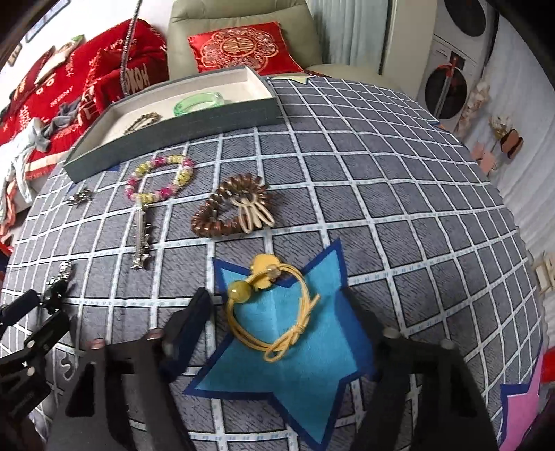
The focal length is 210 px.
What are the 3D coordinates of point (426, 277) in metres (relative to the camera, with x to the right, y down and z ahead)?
(0.114, 0.030, 0.125)

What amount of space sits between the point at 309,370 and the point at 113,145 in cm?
28.2

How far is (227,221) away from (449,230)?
0.196 meters

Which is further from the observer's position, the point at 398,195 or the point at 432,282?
the point at 398,195

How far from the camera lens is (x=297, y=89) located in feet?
1.002

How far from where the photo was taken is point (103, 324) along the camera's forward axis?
0.107 metres

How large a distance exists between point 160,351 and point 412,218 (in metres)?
0.195

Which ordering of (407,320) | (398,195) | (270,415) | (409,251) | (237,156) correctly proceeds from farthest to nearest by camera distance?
(237,156), (398,195), (409,251), (407,320), (270,415)

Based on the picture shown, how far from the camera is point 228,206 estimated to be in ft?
0.521

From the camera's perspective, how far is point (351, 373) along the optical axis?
0.097 m

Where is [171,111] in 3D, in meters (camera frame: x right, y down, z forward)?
(-0.158, -0.196, 0.266)

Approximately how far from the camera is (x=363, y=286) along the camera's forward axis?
0.410ft

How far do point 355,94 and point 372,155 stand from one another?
21.3 cm

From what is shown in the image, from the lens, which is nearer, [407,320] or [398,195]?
[407,320]

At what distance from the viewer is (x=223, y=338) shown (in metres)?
0.110

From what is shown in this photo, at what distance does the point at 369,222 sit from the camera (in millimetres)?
151

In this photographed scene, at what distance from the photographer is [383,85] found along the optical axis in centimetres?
51.7
